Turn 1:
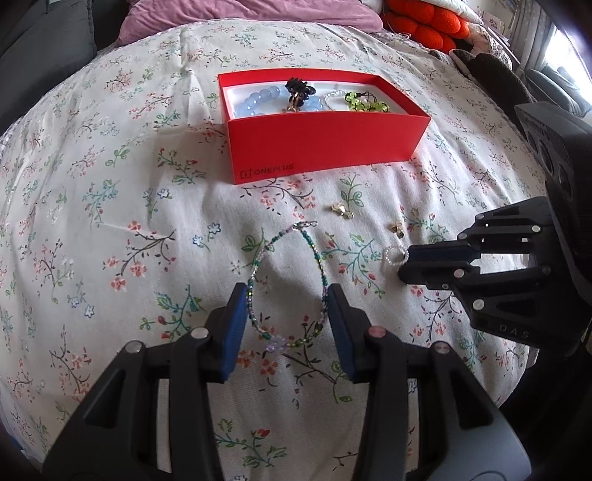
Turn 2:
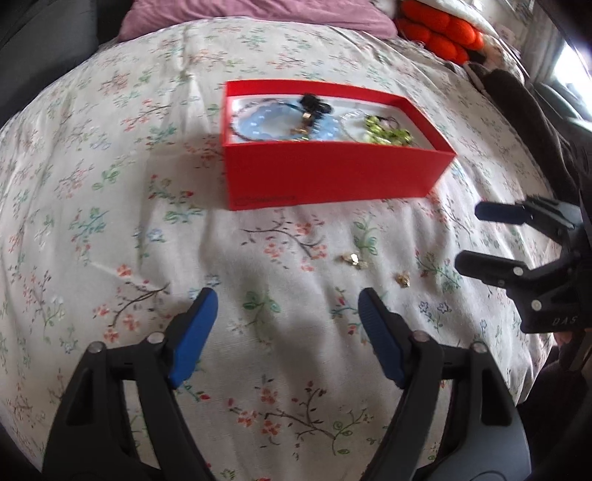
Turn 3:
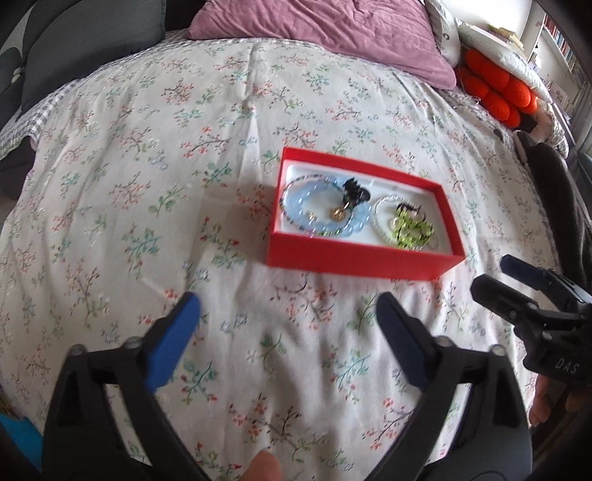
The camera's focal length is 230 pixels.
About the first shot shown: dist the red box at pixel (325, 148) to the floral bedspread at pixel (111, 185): 18.4 centimetres
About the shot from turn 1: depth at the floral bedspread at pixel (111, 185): 15.2 centimetres
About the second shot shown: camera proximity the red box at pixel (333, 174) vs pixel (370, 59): The red box at pixel (333, 174)
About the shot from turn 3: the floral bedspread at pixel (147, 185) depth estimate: 21.1 centimetres
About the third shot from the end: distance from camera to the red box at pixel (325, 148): 16.3 centimetres
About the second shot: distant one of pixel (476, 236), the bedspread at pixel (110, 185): Pixel (476, 236)
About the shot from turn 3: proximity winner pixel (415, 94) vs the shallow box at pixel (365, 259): The shallow box at pixel (365, 259)
